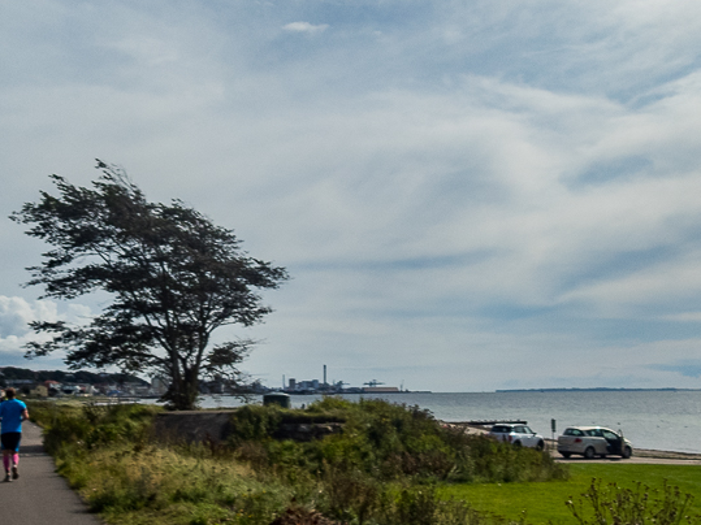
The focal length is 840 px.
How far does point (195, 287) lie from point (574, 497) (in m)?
19.2

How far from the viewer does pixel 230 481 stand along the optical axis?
15.3 metres

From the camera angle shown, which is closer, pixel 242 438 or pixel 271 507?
pixel 271 507

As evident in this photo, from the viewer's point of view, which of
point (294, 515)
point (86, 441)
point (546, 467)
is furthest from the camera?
point (546, 467)

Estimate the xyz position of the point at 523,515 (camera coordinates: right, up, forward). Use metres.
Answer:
(3.07, -4.51, 14.67)

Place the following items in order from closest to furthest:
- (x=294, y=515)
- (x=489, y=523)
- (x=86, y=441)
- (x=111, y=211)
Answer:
(x=294, y=515)
(x=489, y=523)
(x=86, y=441)
(x=111, y=211)

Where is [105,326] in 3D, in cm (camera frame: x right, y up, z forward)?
(-973, -264, 3400)

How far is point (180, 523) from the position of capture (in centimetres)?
1178

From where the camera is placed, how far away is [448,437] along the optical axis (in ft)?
98.4

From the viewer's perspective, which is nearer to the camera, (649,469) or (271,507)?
(271,507)

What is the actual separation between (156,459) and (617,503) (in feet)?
40.7

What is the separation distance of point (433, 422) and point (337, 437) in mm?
5703

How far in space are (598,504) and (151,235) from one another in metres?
27.7

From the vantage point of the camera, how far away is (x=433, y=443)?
2845 centimetres

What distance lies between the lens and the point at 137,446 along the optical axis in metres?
20.9

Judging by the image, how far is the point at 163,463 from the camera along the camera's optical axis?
57.1 feet

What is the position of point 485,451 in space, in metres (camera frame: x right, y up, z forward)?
(4.74, -6.66, 29.05)

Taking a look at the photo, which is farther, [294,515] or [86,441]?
[86,441]

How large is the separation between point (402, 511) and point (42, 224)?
25.3 meters

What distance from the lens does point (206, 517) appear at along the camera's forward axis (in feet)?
38.5

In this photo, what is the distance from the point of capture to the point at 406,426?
98.6 feet

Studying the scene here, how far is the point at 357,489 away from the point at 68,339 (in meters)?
23.4

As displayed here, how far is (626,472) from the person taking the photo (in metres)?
30.5
